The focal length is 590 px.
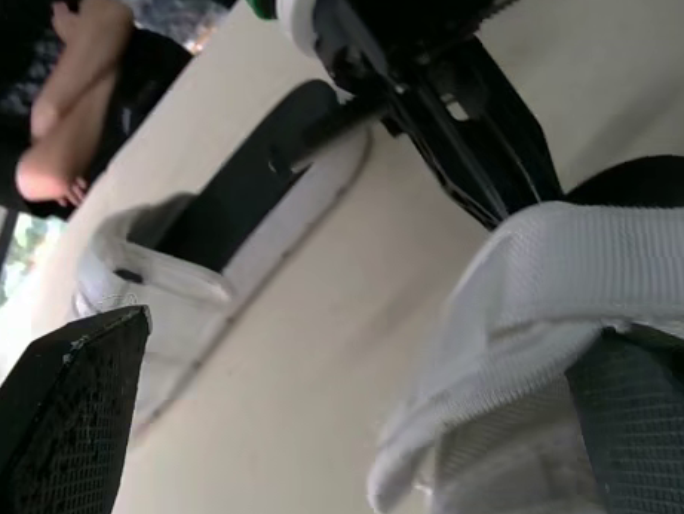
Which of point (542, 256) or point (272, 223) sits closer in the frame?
point (542, 256)

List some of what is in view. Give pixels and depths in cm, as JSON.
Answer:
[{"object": "white strap", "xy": [589, 266], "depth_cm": 9.4}]

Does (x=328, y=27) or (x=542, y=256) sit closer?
(x=542, y=256)

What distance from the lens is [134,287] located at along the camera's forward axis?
0.262 meters

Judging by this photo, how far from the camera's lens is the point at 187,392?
28.2 cm

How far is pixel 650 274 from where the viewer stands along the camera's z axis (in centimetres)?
9.3

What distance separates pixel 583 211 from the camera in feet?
0.331

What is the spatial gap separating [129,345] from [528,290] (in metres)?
0.063

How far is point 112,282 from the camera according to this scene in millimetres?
261

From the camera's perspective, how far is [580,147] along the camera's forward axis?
190mm

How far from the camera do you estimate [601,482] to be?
88mm

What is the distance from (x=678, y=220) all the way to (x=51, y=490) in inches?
3.91

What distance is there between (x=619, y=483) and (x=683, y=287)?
0.031 metres

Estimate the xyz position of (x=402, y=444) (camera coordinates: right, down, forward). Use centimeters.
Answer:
(1.0, 3.2, 9.9)

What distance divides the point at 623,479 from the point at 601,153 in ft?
0.411

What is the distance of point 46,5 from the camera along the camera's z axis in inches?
36.22

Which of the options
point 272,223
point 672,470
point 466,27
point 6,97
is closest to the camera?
point 672,470

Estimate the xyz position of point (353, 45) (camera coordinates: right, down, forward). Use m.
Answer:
(0.003, -0.058, 0.165)
